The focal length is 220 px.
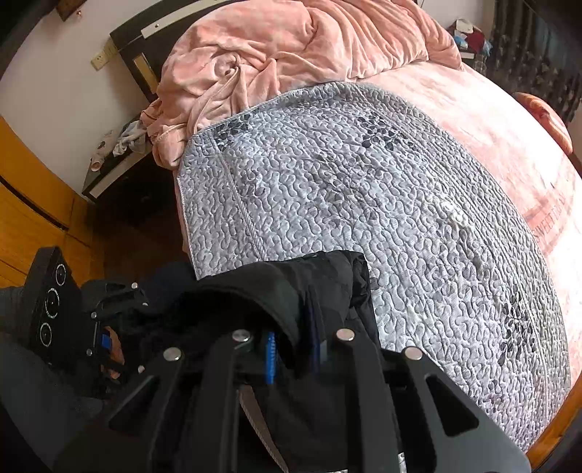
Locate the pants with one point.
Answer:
(291,287)

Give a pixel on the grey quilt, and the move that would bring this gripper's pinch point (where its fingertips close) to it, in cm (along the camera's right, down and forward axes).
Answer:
(400, 200), offset (23.1, -12.1, 30.5)

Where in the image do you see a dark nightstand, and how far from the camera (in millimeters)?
(120,175), 853 millimeters

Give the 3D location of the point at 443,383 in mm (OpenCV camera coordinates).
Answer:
(49, 46, 48)

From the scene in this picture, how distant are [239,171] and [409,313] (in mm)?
503

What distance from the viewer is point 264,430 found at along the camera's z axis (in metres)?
0.313

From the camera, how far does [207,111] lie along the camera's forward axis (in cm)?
52.8

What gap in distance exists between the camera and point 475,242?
0.358 metres

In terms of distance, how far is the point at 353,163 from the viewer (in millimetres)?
491

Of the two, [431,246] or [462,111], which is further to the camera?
[462,111]

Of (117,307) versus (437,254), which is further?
(437,254)

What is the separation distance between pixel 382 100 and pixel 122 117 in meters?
1.308

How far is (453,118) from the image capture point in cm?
52.2

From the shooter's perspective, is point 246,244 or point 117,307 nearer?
point 117,307

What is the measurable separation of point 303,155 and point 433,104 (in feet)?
1.783

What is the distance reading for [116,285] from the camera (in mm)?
174

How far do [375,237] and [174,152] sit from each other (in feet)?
1.936

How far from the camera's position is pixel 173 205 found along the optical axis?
47.76 inches

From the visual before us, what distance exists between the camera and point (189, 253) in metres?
0.506

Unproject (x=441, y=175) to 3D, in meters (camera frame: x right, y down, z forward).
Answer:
(0.365, -0.158, 0.441)
